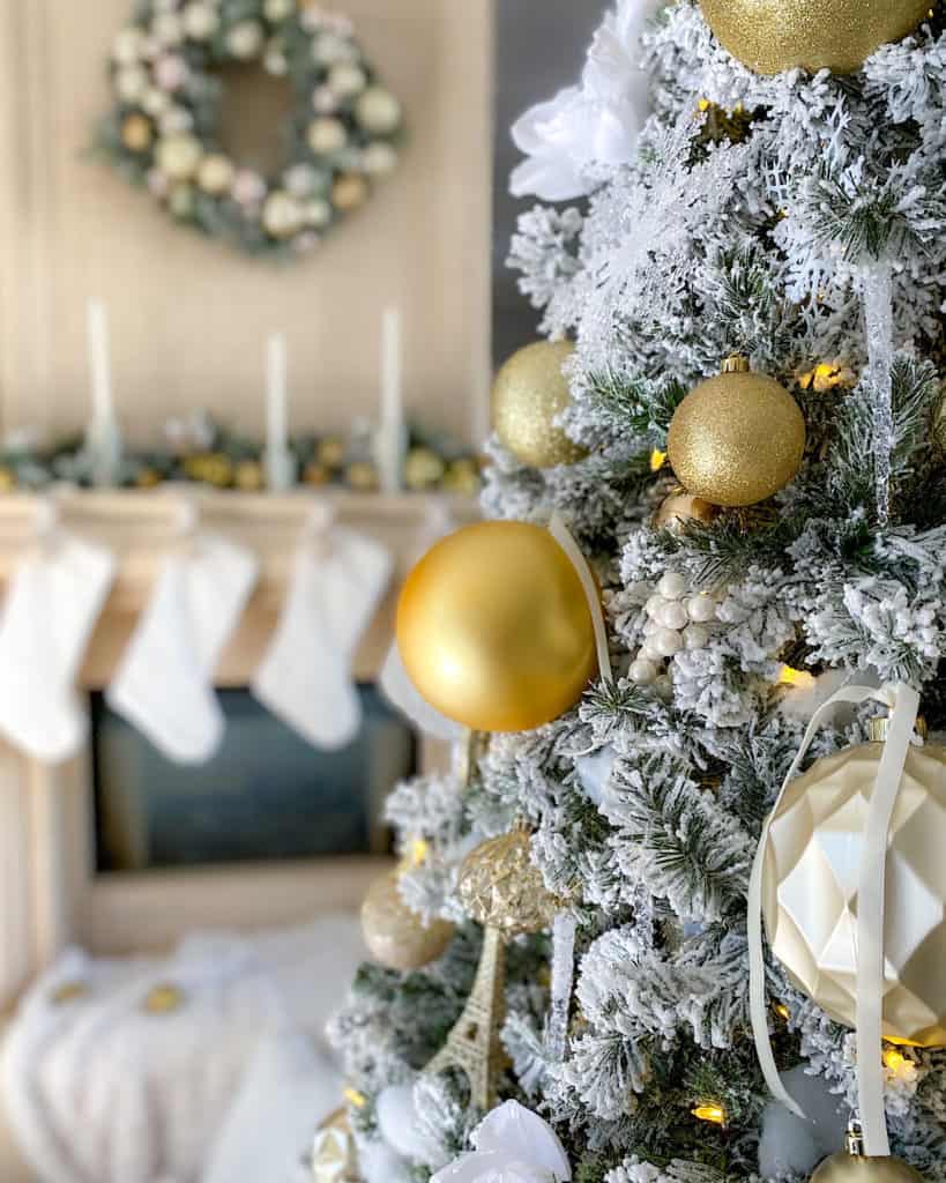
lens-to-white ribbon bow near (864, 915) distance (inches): 24.9
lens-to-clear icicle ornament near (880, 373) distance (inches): 26.6
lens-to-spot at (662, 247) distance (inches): 28.7
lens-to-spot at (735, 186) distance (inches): 28.8
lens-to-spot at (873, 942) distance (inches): 24.9
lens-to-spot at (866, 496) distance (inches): 27.5
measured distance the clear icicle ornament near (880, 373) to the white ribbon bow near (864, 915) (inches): 8.6
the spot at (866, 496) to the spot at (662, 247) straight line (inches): 5.6
